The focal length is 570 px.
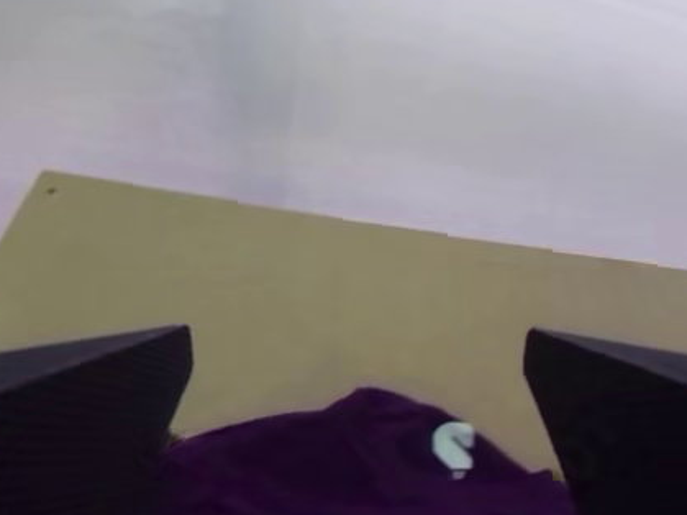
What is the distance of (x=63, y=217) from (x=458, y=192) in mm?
430

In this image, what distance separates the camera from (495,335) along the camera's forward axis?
46.7 centimetres

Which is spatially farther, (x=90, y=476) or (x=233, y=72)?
(x=233, y=72)

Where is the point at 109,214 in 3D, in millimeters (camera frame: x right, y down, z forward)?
(-215, -36, 487)

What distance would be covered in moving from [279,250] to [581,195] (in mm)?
373

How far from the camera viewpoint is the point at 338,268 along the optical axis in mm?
489

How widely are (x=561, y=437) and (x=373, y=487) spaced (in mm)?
286

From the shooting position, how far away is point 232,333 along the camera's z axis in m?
0.432

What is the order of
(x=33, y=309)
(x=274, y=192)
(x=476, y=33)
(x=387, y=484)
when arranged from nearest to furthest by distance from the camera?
(x=387, y=484) → (x=33, y=309) → (x=476, y=33) → (x=274, y=192)

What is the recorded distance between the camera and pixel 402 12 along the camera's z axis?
493 mm

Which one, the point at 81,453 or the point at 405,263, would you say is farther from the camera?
the point at 405,263

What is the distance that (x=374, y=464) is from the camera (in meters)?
0.357

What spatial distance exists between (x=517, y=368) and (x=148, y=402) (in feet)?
1.323

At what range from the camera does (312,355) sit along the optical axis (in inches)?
16.97

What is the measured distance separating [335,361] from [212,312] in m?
0.104

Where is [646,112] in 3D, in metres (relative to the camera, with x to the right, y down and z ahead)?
(0.332, -0.152, 0.541)

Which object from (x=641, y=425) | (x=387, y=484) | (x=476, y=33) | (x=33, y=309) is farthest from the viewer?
(x=476, y=33)

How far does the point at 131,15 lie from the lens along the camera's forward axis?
0.509 meters

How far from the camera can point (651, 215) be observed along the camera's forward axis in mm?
642

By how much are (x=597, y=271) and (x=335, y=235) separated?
26.7 cm

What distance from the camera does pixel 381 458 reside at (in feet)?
1.184

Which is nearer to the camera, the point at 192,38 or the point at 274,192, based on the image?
the point at 192,38

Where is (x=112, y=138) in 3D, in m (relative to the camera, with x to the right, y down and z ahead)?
(-0.279, -0.138, 0.629)
